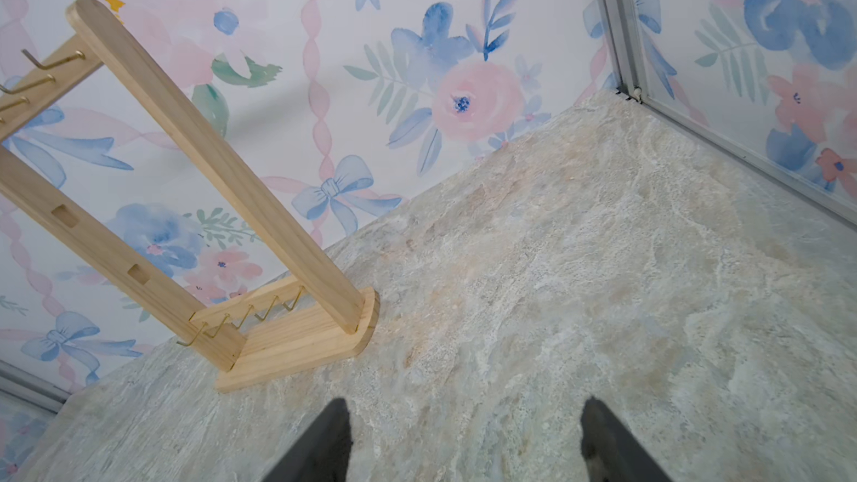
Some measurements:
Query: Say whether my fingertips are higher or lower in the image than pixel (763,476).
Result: Higher
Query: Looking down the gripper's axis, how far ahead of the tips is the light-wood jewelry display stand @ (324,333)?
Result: Around 28.4 centimeters
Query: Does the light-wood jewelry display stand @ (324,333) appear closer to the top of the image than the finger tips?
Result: Yes
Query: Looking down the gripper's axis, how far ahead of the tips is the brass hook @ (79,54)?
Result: Around 22.7 centimeters
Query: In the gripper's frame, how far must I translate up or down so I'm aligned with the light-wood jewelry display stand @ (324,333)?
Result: 25.2 centimeters down
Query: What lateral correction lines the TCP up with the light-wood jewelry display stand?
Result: 18.7 centimeters left
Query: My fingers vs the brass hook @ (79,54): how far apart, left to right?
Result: 29.4 centimeters left
